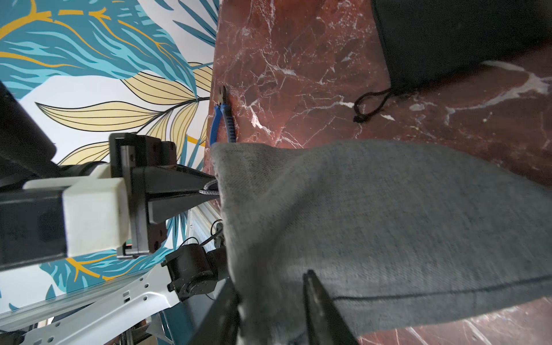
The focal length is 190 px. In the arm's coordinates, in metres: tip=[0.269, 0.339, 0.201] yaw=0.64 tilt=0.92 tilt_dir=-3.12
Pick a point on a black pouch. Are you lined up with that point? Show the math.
Black pouch: pixel (438, 36)
Where the gripper would land if lowered vertically: (391, 219)
Error right in the picture ≈ 0.044 m
Error up in the picture ≈ 0.168 m
Picture right, in the arm's axes = (cos(yaw), sin(yaw)) = (cos(0.64), sin(0.64)) = (0.802, 0.597)
Picture up, in the arm's axes = (-sin(yaw), cos(yaw)) = (-0.597, 0.802)
Move = error right × picture right + error up × picture up = 0.044 × (0.802, 0.597) + 0.168 × (-0.597, 0.802) = (-0.065, 0.161) m
Goal = tip + move = (0.269, 0.339) + (-0.065, 0.161) = (0.204, 0.500) m
Length of the move = √((-0.065)² + 0.161²) = 0.174 m
Lined up (within 0.02 m)? 0.174 ≥ 0.02, so no
